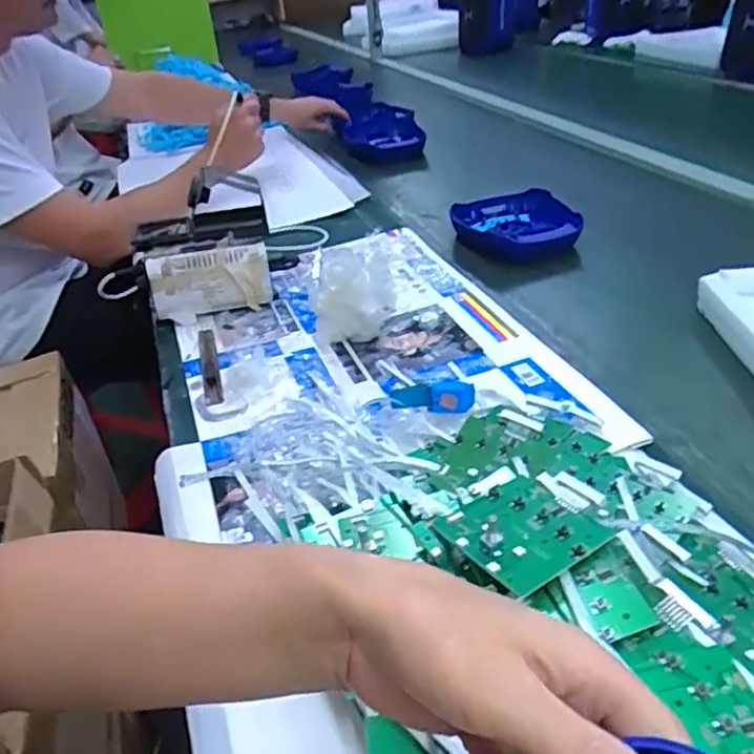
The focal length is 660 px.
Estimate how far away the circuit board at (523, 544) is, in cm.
39.1
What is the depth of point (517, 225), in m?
0.932
